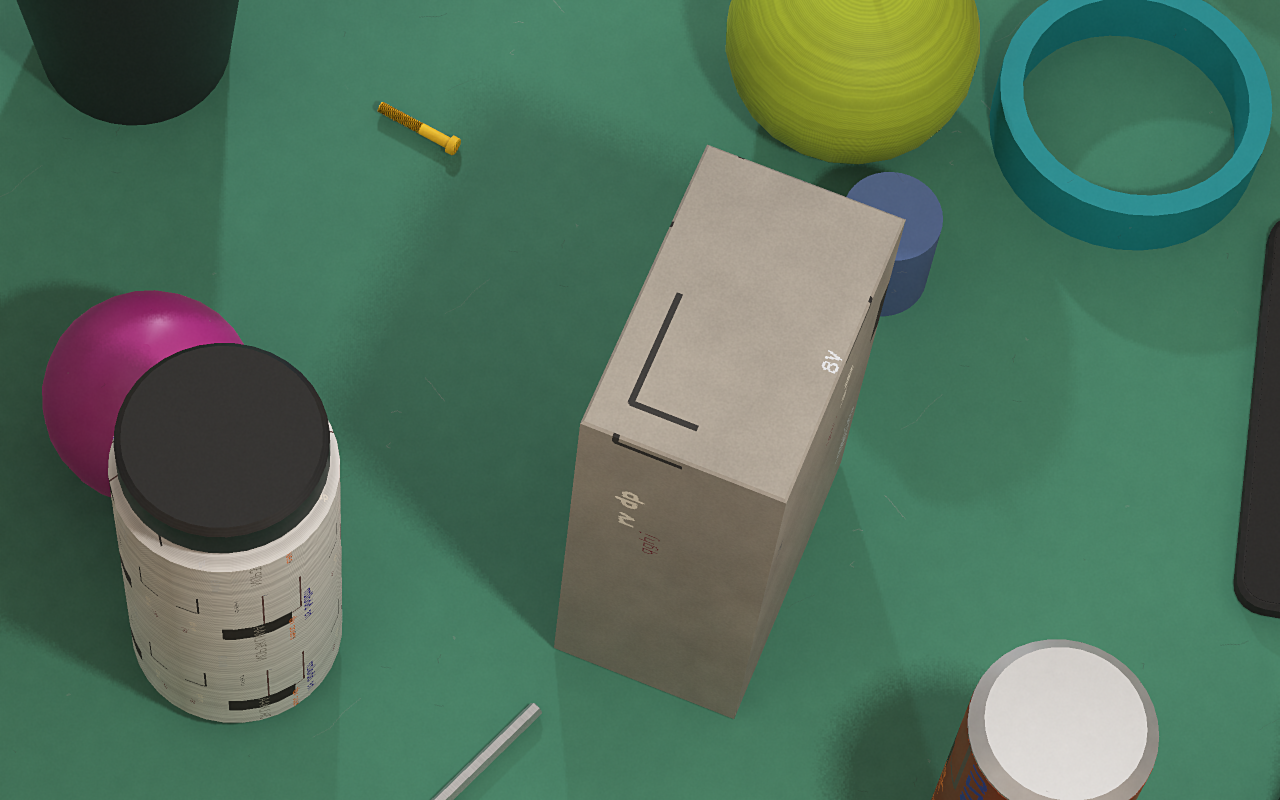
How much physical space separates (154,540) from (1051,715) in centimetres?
25.3

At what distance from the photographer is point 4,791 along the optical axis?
3.735ft

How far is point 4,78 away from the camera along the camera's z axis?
4.094 feet

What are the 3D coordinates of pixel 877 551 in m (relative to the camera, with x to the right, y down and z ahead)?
(0.076, 0.048, 1.193)

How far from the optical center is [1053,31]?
1.263m

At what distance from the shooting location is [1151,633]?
1186 millimetres

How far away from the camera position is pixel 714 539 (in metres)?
1.056

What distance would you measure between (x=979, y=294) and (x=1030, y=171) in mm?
44

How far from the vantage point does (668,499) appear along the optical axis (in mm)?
1045

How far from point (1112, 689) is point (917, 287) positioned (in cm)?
22.6

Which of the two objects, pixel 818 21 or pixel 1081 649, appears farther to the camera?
pixel 818 21

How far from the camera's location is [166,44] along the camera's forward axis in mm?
1190

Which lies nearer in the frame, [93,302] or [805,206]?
[805,206]

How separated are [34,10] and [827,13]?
0.823 feet

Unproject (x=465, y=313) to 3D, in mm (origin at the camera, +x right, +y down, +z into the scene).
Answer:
(-57, -28, 1220)

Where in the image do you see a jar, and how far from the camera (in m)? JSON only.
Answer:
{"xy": [229, 531], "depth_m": 1.028}

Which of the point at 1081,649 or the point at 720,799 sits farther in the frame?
the point at 720,799

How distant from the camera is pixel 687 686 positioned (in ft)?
3.790
